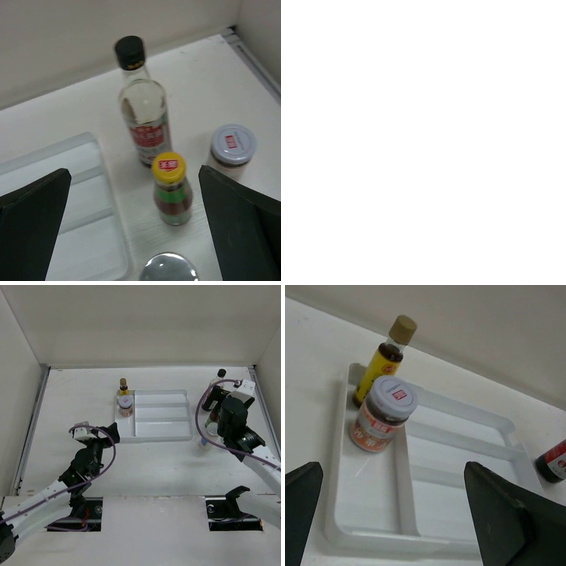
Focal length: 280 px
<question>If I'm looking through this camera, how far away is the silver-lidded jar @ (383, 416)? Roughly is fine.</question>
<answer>332 millimeters.</answer>
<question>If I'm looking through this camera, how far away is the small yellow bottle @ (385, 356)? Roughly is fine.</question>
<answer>364 millimeters.</answer>
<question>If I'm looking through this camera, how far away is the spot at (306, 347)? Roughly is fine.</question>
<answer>454 millimeters.</answer>
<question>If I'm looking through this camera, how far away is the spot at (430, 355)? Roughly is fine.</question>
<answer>657 millimeters.</answer>
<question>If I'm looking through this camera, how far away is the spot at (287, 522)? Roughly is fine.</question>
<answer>101 millimeters.</answer>
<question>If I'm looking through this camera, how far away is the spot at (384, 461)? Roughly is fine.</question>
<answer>389 millimeters.</answer>
